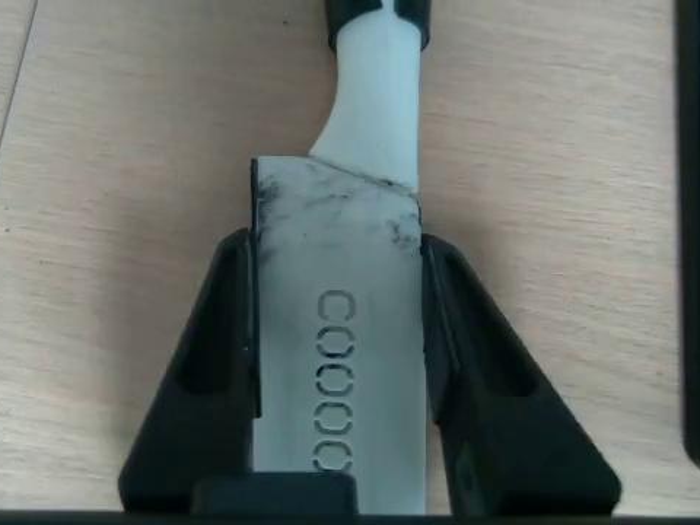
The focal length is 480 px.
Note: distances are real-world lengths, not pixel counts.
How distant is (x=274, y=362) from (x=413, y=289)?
38 millimetres

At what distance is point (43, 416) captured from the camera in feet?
0.394

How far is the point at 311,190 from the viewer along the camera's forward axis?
11.8cm

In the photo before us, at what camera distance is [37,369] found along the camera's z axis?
0.121 metres

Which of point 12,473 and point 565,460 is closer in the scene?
point 565,460

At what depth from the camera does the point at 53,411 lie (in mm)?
121

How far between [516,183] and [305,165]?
0.205ft

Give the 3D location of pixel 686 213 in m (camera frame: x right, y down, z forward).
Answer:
(0.095, -0.014, 0.144)

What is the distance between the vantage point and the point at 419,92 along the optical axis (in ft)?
0.436

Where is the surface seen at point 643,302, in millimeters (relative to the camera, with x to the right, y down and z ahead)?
(82, 11, 142)

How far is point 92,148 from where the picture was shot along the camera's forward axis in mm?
126

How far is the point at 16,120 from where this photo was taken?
0.125m

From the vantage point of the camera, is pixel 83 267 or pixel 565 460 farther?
pixel 83 267

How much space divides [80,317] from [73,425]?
29 millimetres

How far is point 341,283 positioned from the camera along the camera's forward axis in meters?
0.115

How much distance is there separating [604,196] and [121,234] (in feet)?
0.449

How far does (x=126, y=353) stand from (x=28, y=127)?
70mm

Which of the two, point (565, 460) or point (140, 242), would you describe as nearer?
point (565, 460)

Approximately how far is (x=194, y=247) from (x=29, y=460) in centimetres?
7.2

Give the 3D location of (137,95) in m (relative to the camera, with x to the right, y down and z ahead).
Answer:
(-0.060, -0.047, 0.129)

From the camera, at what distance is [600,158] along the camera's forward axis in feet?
0.471
